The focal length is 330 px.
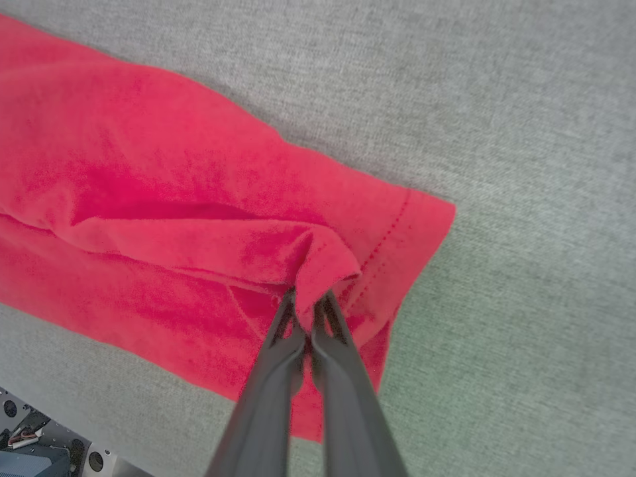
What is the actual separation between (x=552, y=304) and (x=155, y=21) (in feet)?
0.671

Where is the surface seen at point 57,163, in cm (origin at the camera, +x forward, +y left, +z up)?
(14.3, 11.7, 3.4)

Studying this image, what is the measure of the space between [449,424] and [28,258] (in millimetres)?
215

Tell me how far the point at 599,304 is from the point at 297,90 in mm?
140

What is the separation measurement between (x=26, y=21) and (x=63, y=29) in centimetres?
2.8

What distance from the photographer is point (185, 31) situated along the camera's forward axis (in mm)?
148

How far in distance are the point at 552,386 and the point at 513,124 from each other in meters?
0.099

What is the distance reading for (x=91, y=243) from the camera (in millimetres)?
138

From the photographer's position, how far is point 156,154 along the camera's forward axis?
0.133 metres

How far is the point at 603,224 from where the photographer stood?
12.0 centimetres

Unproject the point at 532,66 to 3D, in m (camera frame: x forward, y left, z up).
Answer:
(0.125, -0.077, 0.062)

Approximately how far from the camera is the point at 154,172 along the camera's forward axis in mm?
135

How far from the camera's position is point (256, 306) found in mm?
131

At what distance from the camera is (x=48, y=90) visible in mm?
143

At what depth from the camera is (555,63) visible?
124 millimetres

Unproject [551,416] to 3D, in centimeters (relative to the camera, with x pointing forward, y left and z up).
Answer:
(12.2, -8.9, -6.8)

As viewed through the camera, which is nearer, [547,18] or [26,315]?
[547,18]

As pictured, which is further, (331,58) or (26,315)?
(26,315)

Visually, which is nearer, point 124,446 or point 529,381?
point 529,381

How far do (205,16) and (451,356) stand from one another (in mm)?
177

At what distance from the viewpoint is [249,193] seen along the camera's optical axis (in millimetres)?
127
